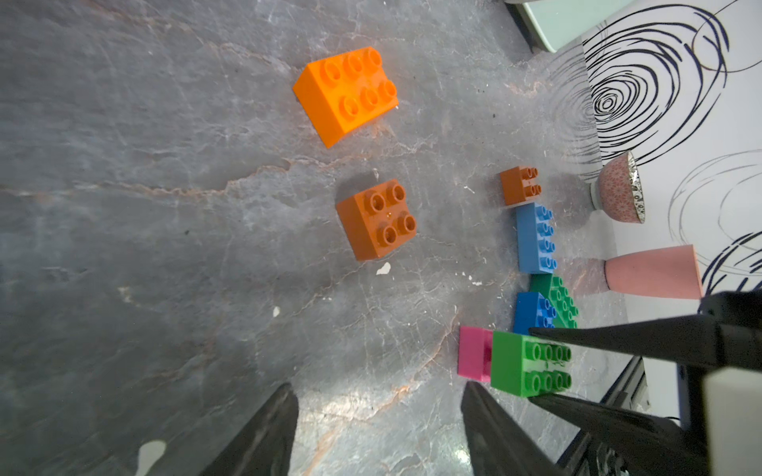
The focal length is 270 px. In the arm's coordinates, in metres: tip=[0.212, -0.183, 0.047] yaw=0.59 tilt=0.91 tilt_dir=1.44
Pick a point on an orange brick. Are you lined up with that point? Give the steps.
Orange brick: at (345, 91)
Going straight down, the gripper lands at: (323, 367)
Error right in the picture ≈ -0.001 m
Error up in the picture ≈ 0.124 m
Picture right, in the arm's axes = (cos(yaw), sin(yaw)) = (cos(0.59), sin(0.59)) = (0.831, 0.556)
Picture up, in the arm's axes = (-sin(yaw), cos(yaw)) = (-0.556, 0.831)
Move = error right × picture right + error up × picture up = -0.001 × (0.831, 0.556) + 0.124 × (-0.556, 0.831) = (-0.070, 0.102) m
New position = tip + move = (0.212, -0.183) + (-0.070, 0.102) = (0.142, -0.081) m
Length of the move = √((-0.070)² + 0.102²) = 0.124 m
Lined up (within 0.02 m)? 0.124 ≥ 0.02, so no
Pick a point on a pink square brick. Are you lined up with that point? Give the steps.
Pink square brick: at (474, 348)
Going straight down, the gripper lands at: (323, 367)
Error right in the picture ≈ 0.106 m
Error up in the picture ≈ -0.005 m (measured in the arm's xy plane; from this camera angle, the point appears above the landing spot)
Picture right, in the arm's axes = (cos(yaw), sin(yaw)) = (cos(0.59), sin(0.59)) = (0.831, 0.556)
Picture up, in the arm's axes = (-sin(yaw), cos(yaw)) = (-0.556, 0.831)
Move = error right × picture right + error up × picture up = 0.106 × (0.831, 0.556) + (-0.005) × (-0.556, 0.831) = (0.091, 0.055) m
New position = tip + move = (0.212, -0.183) + (0.091, 0.055) = (0.303, -0.128) m
Length of the move = √(0.091² + 0.055²) = 0.106 m
Lined up (within 0.02 m)? 0.106 ≥ 0.02, so no
